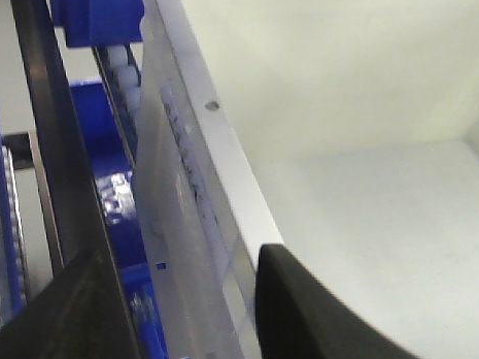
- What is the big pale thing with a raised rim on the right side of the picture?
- A white container, like a bin
- In which lateral direction, left or right, does the bin at (360,84) sit relative to the gripper? Format: JSON
- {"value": "right"}
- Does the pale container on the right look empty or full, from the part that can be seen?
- Empty in the visible part
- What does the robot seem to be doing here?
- It seems to be holding its gripper over the edge of a container, though the exact task isn't clear.
- What advance is still needed to bring the fingertips level with the bin at (360,84)? Give it in meters. Format: JSON
- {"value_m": 0.327}
